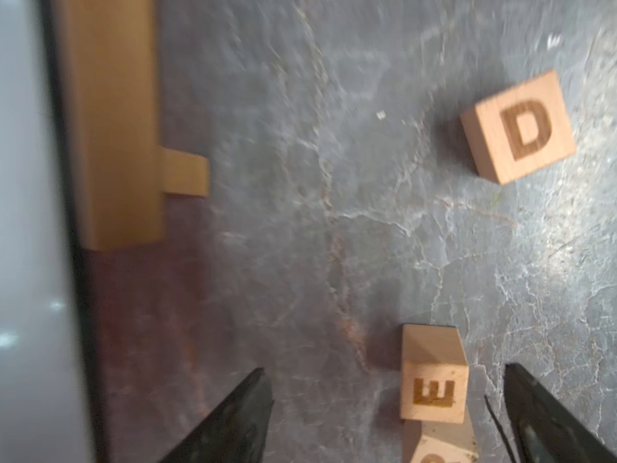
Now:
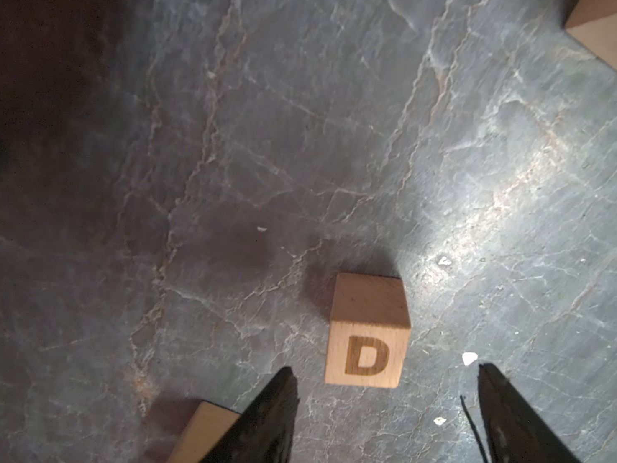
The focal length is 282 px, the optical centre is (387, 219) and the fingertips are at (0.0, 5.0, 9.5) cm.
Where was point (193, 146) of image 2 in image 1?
[310, 76]
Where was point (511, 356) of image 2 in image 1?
out of view
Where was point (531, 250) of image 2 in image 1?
out of view
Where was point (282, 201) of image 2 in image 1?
[386, 79]
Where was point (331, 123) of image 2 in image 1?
out of view
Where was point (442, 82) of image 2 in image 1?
out of view
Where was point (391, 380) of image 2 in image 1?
[566, 142]
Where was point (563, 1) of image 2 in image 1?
out of view
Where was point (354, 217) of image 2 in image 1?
[447, 53]
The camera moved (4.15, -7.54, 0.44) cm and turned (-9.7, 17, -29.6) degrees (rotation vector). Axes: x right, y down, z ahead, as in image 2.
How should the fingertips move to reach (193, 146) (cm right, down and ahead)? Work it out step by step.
Match in image 1: (310, 76)
Lens distortion: small
Corrected for the turn = (310, 76) rotated by (9.7, -17, 29.6) degrees = (316, -56)
Parallax in y = -56 - 146 = -202 px
Pixels from centre = -56 - 219 = -275 px
Depth = (focal length * move down - pixels from centre * move ahead) / parallax = (282 * (-7.54) - (-275) * 0.44) / (-202) = (-2126.28 - (-121)) / (-202) = -2005.28 / (-202) = 9.9 cm
Right of the camera ~ -6.8 cm
Down from the camera ~ -2.4 cm
From the fingertips = (right, down, depth) - fingertips = (-6.8, -2.4, 9.9) - (0.0, 5.0, 9.5) = (-6.8, -7.4, 0.4) cm
Is that point where the fingertips would close? no
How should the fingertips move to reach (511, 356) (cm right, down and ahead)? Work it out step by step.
Match in image 1: out of view, so can't triangulate
Estimated depth ~ 15.3 cm
Right of the camera ~ 6.7 cm
Down from the camera ~ 7.0 cm
From the fingertips = (right, down, depth) - fingertips = (6.7, 7.0, 15.3) - (0.0, 5.0, 9.5) = (6.7, 2.0, 5.8) cm
Is that point where the fingertips would close? no
